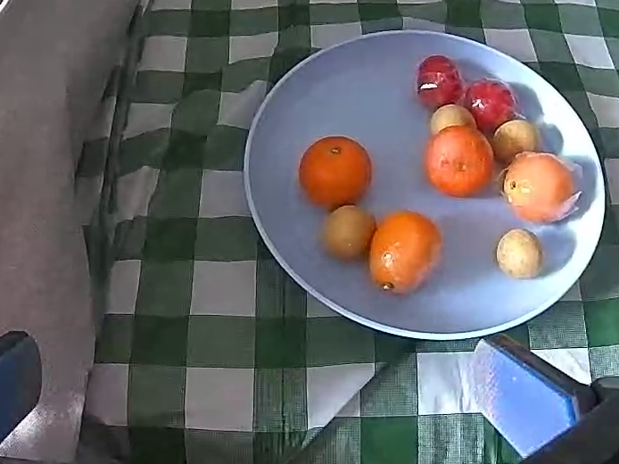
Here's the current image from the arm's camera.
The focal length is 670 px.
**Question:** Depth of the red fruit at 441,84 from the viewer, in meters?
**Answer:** Close to 0.362 meters.

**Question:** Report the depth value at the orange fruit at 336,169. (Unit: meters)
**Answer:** Maybe 0.330 meters.

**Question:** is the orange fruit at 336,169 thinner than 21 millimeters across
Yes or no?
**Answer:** No

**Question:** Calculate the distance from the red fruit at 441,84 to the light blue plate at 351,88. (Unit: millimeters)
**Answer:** The distance is about 52 millimeters.

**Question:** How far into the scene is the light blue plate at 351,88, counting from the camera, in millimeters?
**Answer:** 379 millimeters from the camera.

